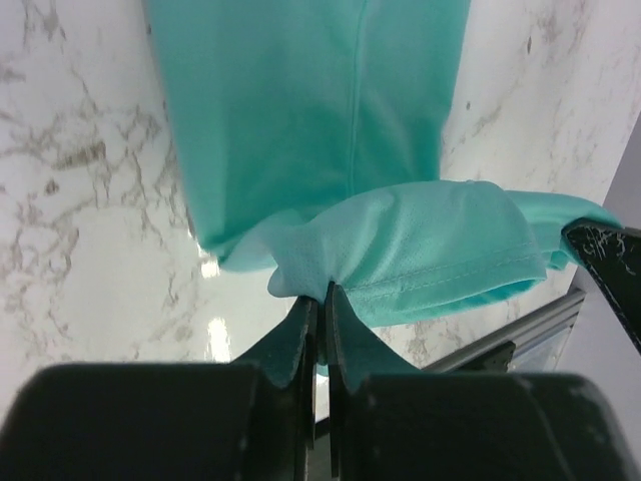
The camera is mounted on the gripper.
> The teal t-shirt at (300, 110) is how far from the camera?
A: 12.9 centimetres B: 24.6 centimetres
B
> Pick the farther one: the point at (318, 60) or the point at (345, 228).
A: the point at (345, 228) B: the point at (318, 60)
B
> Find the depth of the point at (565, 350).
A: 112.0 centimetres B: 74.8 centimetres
B
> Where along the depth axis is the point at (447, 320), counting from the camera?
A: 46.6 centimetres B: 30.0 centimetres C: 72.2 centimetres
A
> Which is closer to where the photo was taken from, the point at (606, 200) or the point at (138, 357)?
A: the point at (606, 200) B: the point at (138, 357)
B
